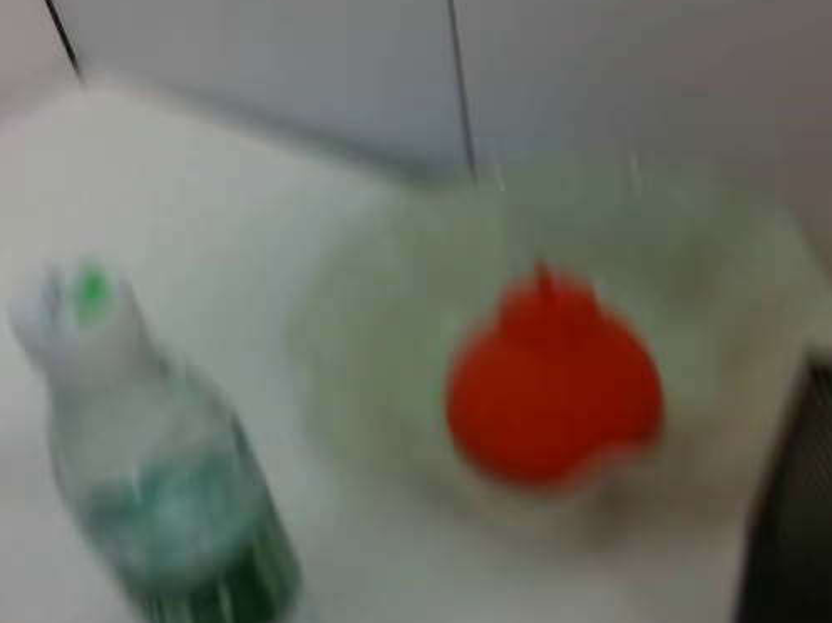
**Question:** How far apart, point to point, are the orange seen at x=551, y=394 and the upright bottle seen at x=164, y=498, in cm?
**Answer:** 15.8

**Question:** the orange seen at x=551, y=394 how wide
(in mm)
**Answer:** 81

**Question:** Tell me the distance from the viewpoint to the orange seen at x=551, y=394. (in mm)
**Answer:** 386

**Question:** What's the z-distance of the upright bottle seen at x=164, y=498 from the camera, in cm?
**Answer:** 30.5

